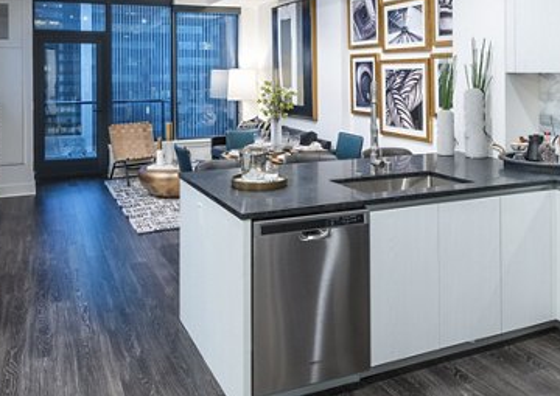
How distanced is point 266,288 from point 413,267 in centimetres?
79

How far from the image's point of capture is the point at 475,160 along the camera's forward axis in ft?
13.2

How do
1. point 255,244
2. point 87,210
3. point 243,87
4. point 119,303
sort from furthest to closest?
point 243,87
point 87,210
point 119,303
point 255,244

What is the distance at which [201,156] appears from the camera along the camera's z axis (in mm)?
9206

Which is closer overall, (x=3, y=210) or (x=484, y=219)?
(x=484, y=219)

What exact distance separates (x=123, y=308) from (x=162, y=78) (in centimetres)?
597

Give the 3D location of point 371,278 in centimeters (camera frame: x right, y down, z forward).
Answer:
(42, 37, 283)

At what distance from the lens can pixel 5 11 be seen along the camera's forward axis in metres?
7.29

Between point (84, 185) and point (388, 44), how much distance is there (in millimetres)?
4654

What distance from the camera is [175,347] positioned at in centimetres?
333

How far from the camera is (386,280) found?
2878mm

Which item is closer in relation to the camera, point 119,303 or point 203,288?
point 203,288

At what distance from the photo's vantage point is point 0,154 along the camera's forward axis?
756cm

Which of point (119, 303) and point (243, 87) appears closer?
point (119, 303)

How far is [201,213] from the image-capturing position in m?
3.03

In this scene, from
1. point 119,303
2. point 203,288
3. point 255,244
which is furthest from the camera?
point 119,303

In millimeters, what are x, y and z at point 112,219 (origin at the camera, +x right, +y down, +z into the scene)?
(-1751, 223, 6278)

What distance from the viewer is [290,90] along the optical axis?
26.2 ft

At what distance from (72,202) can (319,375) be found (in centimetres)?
522

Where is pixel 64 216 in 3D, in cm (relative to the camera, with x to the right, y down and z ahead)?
(-232, 20, 645)

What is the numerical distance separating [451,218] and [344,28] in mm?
4246

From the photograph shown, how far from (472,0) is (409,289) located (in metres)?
2.30

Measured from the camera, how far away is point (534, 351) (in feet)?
10.7
